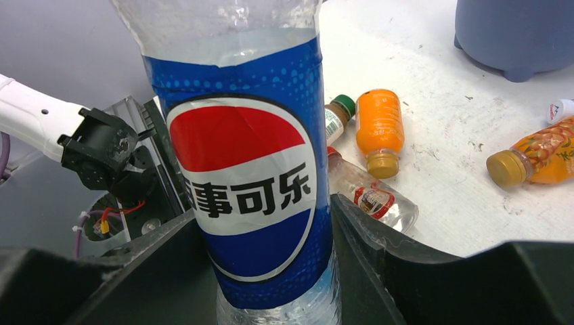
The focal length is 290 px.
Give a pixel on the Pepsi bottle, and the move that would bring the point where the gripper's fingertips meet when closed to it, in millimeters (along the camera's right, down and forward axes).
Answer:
[250, 176], offset (-6, -15, -73)

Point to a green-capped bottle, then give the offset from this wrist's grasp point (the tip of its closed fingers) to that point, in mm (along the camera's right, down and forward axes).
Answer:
[336, 116], offset (78, -84, 276)

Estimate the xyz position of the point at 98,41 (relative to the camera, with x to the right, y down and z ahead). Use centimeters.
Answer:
(-36.3, -23.5, 56.6)

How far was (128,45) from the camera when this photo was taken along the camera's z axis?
1.961 ft

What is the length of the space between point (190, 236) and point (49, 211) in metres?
0.571

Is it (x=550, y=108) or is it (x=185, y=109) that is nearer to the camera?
(x=185, y=109)

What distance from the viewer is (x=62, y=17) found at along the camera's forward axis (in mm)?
515

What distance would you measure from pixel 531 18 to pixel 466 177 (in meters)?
0.220

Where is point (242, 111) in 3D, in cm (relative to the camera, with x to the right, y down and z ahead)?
(-1.0, -1.2, 6.9)

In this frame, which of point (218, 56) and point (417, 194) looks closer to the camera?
point (218, 56)

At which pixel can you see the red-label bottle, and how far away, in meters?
(369, 196), 0.321 meters

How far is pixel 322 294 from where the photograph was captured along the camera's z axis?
0.107 metres

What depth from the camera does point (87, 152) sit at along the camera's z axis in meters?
0.349

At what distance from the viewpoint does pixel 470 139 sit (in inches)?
15.87

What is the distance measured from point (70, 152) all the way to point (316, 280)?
0.364 meters

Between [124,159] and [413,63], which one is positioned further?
[413,63]

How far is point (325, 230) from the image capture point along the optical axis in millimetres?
101

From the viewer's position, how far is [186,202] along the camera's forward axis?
1.500 feet

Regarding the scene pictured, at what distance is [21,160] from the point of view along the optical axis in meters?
0.611
